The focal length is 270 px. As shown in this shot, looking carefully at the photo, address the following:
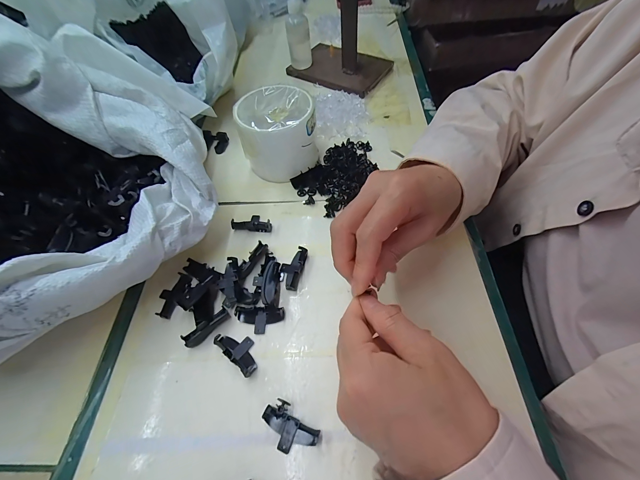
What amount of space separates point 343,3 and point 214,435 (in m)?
0.494

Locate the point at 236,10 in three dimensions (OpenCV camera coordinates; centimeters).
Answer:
(-16.3, -44.7, 53.0)

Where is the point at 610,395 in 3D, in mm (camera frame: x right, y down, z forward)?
(169, 90, 158)

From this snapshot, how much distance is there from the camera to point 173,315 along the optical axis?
24.5 cm

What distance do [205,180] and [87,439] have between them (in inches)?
8.65

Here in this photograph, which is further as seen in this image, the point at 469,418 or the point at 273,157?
the point at 273,157

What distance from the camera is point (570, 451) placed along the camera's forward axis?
0.629ft

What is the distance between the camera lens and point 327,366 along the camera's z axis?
218 mm

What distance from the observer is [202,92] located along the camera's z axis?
339mm

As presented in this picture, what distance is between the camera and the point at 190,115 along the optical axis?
0.332 metres

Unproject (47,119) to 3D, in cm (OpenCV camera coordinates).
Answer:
(-25.6, -11.3, 25.6)

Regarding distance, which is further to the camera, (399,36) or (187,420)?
(399,36)

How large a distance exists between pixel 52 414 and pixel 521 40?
91.7 cm

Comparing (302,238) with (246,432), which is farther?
(302,238)

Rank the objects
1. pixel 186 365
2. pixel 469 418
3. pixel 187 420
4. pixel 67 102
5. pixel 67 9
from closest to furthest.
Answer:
1. pixel 469 418
2. pixel 187 420
3. pixel 186 365
4. pixel 67 102
5. pixel 67 9

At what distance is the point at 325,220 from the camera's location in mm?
295

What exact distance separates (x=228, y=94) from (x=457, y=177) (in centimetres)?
38.9

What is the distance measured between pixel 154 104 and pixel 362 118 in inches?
9.91

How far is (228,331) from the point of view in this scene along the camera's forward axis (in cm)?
23.6

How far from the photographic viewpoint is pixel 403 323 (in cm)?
15.9

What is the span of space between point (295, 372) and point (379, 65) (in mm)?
459

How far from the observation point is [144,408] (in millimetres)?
211

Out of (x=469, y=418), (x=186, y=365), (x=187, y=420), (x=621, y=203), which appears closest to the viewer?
(x=469, y=418)
